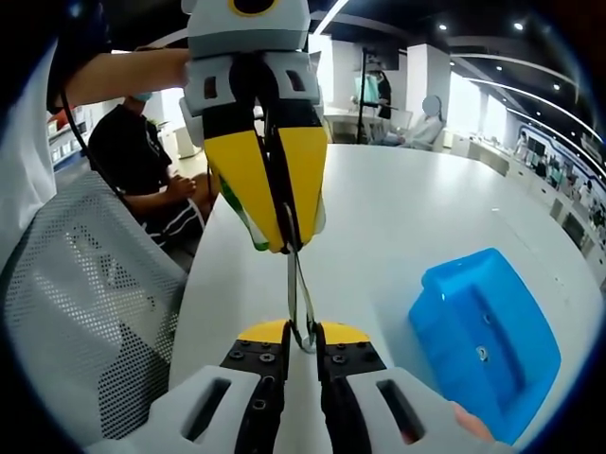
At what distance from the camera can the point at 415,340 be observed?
132 mm

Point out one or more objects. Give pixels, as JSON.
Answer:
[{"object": "tweezers", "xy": [294, 273]}]

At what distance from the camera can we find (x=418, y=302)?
0.443ft

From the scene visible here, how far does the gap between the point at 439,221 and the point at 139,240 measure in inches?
15.62

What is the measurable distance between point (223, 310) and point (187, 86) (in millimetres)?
173

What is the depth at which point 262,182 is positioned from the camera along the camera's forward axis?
6.6cm

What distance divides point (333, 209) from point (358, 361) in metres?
0.245

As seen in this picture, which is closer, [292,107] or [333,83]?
[292,107]

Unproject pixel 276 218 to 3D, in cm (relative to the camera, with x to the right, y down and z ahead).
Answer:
(-0.9, -0.4, 6.6)

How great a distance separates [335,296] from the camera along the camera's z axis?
175 millimetres

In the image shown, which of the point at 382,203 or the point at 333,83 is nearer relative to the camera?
the point at 382,203

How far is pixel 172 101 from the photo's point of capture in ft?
8.958

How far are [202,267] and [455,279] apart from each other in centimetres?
26.1

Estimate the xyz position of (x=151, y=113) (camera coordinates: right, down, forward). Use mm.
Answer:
(-3093, -2377, 2609)

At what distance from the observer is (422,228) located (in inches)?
10.06

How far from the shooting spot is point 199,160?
3.045 m

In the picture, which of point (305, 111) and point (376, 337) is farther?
point (376, 337)

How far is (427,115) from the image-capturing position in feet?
5.215
